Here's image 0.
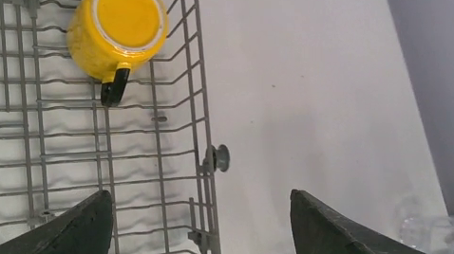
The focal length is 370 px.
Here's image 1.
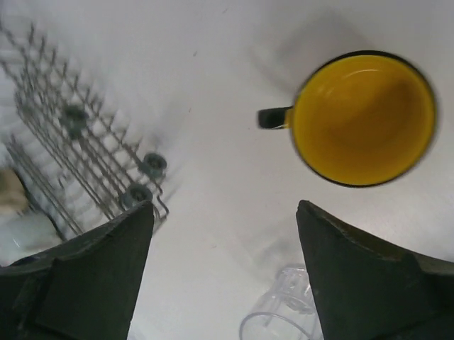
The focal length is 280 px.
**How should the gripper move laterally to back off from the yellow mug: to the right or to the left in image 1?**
left

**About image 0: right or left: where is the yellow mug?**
left

